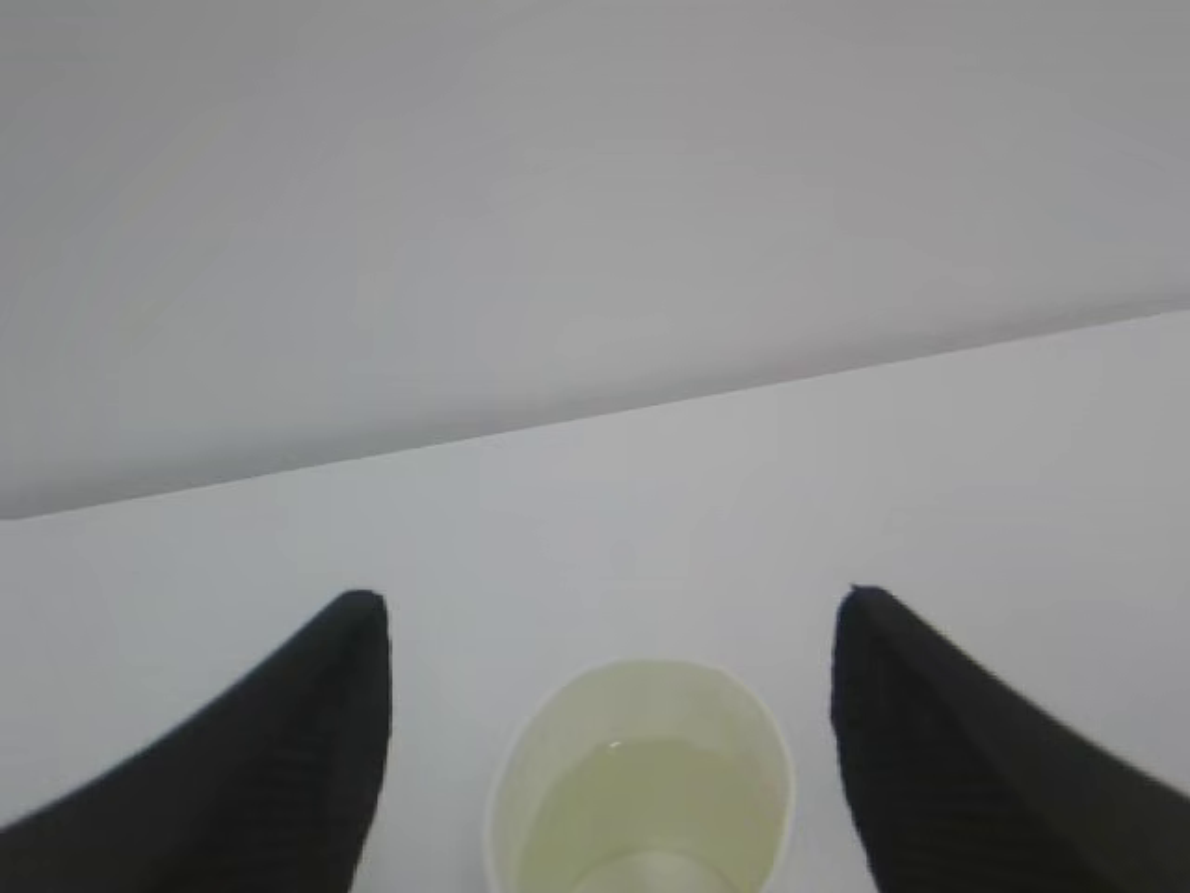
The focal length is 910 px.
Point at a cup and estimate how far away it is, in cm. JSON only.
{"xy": [646, 782], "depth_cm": 24.2}
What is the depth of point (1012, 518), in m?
0.398
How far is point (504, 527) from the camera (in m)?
0.419
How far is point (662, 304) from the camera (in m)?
0.492
